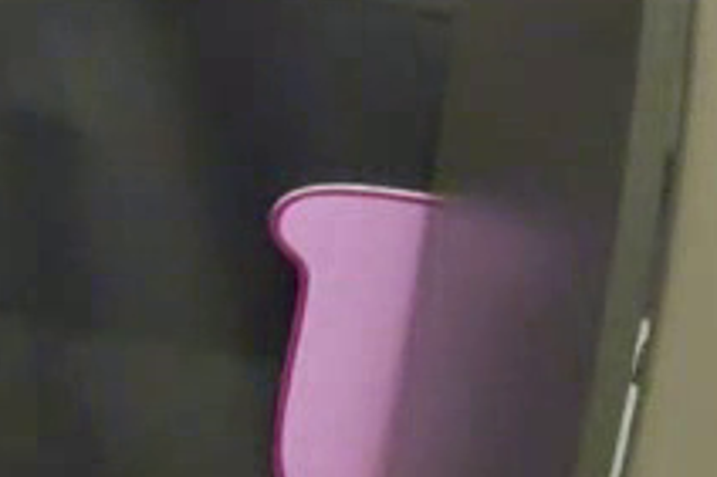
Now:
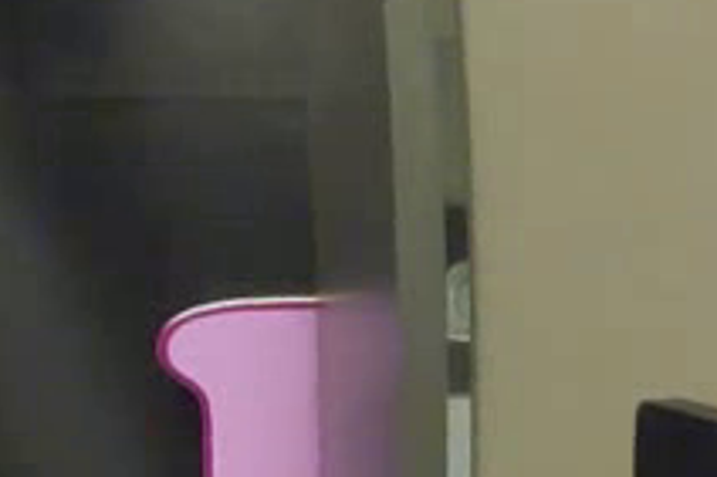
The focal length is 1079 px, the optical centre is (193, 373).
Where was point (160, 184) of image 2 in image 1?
[293, 69]
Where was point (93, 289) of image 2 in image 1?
[214, 156]
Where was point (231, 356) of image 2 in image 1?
[339, 238]
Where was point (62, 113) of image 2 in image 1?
out of view
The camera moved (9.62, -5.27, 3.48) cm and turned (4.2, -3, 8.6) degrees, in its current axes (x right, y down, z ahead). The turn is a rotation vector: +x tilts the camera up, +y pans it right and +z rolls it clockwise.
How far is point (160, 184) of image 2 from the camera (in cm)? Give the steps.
Match in image 1: (293, 69)
Lens distortion: too large to triangulate
Depth: about 65.8 cm
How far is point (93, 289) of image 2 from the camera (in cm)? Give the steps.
Match in image 1: (214, 156)
Lens distortion: too large to triangulate
Depth: about 66.9 cm
